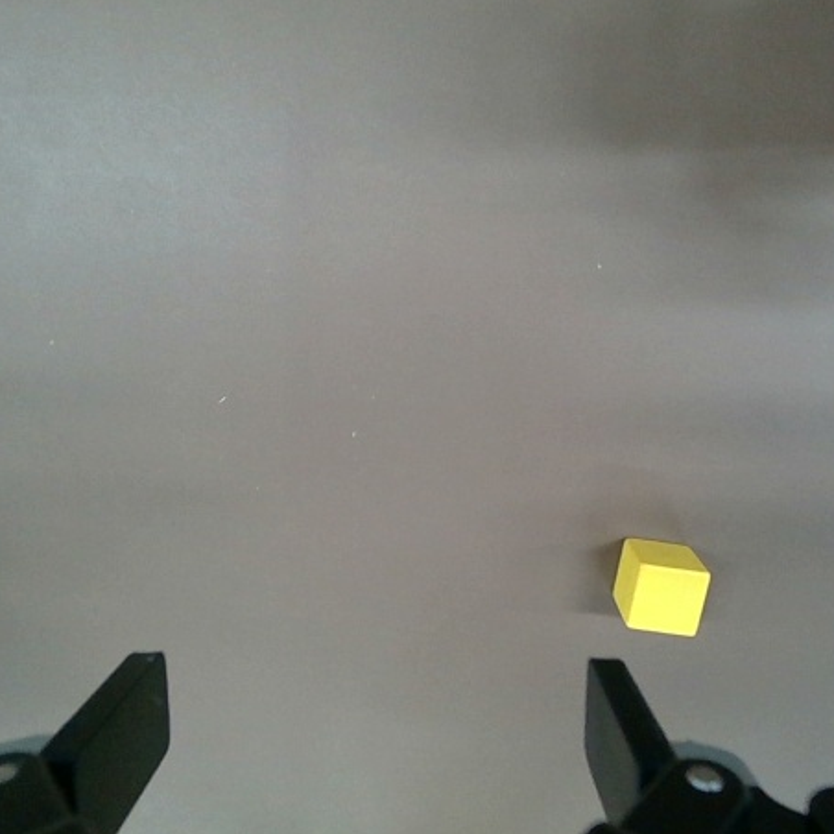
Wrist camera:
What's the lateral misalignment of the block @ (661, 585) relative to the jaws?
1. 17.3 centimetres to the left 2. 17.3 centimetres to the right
2
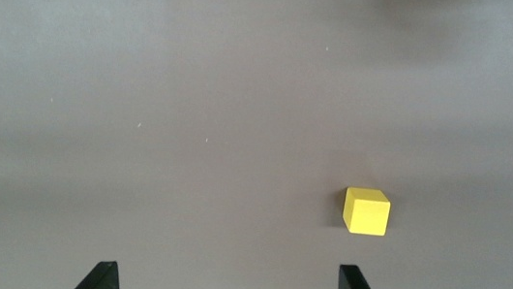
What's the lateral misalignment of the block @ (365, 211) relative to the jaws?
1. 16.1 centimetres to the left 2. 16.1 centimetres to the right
2
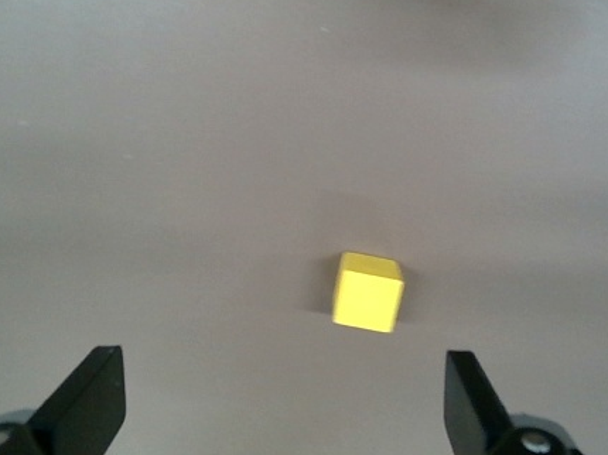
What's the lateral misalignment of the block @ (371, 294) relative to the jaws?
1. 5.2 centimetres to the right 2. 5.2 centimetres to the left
1
